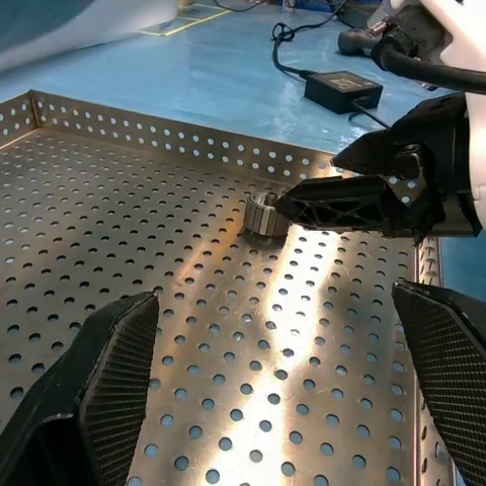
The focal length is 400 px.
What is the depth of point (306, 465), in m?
0.177
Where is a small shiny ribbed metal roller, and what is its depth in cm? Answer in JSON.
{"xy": [263, 220], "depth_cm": 29.0}
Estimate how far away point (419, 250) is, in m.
0.295
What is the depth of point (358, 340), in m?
0.232
